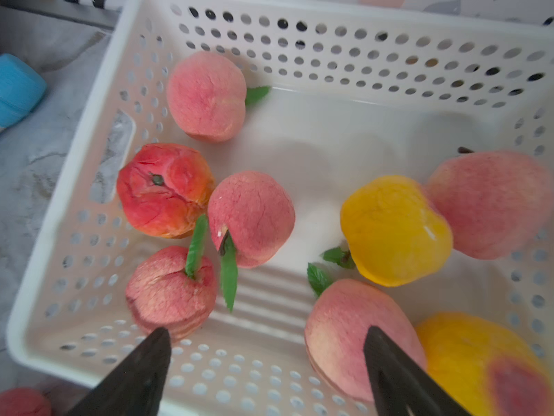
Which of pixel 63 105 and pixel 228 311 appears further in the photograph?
pixel 63 105

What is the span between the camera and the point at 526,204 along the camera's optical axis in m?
0.15

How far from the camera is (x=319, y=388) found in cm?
16.2

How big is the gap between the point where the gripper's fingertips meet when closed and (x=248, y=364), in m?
0.09

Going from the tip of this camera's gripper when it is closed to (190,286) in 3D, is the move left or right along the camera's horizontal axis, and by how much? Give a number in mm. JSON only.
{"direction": "left", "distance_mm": 58}

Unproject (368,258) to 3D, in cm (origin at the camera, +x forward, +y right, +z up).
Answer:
(15.9, 6.1, -3.1)

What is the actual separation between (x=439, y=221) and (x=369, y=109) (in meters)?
0.13

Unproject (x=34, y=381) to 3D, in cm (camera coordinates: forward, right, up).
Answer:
(20.1, -21.8, -14.5)

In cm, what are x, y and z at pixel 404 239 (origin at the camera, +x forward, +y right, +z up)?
(14.6, 7.8, -1.8)

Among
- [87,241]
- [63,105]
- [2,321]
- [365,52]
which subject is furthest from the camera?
[63,105]

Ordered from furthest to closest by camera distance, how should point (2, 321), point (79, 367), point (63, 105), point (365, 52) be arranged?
point (63, 105), point (2, 321), point (365, 52), point (79, 367)

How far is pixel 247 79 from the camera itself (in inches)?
9.29

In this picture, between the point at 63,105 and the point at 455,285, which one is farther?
the point at 63,105

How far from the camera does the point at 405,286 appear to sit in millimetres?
202

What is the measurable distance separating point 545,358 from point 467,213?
0.320 feet

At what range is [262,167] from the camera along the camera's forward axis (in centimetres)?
22.6

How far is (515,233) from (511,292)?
0.06 meters

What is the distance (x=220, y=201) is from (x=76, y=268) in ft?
0.38

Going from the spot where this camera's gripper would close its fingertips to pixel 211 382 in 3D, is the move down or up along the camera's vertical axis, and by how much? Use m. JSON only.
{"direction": "down", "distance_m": 0.049}

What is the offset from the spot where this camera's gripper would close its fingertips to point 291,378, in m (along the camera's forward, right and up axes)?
(0.070, 0.013, -0.062)

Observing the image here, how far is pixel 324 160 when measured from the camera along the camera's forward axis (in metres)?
0.22

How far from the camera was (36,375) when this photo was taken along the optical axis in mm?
202

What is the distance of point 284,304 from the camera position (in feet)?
0.67

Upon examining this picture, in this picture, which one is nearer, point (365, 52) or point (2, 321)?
point (365, 52)

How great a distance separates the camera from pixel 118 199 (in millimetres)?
182

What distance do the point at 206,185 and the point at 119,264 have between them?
0.344ft

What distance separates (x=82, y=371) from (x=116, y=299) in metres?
0.08
